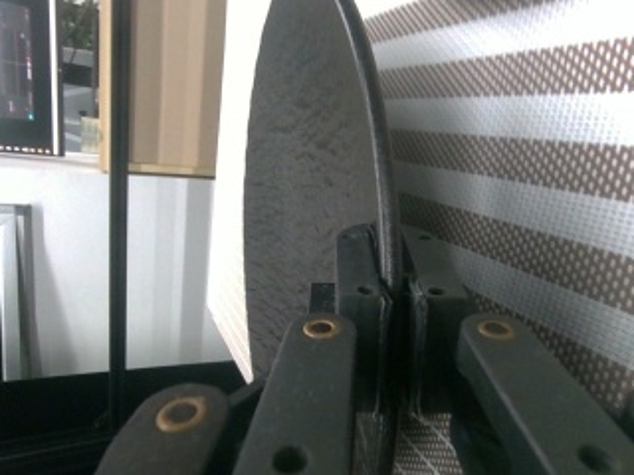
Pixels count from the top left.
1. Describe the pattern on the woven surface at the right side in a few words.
Alternating brown and whitish stripes
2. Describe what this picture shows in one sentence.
A dark gripper closes around the edge of a thin black object with a curved rim, beside a striped woven surface, with a pale wall and part of a screen in the background.
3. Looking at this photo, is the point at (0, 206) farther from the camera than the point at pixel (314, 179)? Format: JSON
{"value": true}
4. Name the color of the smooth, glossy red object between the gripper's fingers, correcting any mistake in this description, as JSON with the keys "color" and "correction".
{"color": "black", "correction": "The object between the fingers is black with a textured surface, not smooth, glossy red."}
